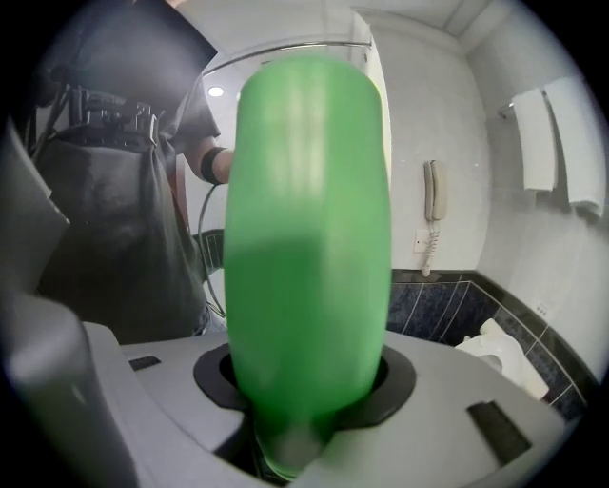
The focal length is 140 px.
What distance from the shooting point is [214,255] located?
154.3cm

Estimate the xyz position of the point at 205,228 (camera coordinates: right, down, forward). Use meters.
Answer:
(-1.147, -0.205, 1.454)

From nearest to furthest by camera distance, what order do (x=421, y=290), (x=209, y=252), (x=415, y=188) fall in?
1. (x=415, y=188)
2. (x=421, y=290)
3. (x=209, y=252)

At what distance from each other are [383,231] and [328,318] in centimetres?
4.0

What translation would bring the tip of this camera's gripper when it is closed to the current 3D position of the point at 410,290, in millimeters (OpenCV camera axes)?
(484, 146, 441)

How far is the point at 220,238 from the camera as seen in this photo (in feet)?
5.095

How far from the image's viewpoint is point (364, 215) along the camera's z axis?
1.88 inches

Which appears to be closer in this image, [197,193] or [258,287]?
[258,287]

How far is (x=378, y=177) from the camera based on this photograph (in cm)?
5.2

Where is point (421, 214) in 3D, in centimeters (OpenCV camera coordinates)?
(44.4, -11.9, 45.5)

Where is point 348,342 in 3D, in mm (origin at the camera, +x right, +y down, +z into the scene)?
(16, 36, 47)

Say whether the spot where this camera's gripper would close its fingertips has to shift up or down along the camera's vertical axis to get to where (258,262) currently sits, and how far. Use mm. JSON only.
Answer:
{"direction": "up", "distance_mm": 47}

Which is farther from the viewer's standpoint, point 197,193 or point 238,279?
point 197,193

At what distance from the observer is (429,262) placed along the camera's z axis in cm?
45.1

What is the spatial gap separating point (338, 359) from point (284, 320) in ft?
0.087

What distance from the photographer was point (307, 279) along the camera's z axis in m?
0.045

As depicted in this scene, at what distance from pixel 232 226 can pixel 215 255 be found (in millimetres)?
1826

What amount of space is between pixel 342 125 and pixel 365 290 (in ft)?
0.202

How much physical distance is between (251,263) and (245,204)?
22mm

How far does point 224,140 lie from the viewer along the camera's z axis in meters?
1.078

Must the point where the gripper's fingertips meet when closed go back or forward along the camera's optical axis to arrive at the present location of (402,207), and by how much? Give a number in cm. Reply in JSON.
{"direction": "forward", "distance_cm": 35.7}

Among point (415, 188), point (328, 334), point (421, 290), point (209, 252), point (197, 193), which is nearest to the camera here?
point (328, 334)

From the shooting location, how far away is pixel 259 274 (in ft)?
0.156

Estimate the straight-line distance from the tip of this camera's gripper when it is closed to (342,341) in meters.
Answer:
0.066

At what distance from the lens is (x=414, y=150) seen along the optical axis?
15.47 inches

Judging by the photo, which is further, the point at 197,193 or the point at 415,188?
the point at 197,193

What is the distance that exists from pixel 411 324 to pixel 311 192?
2.949 ft
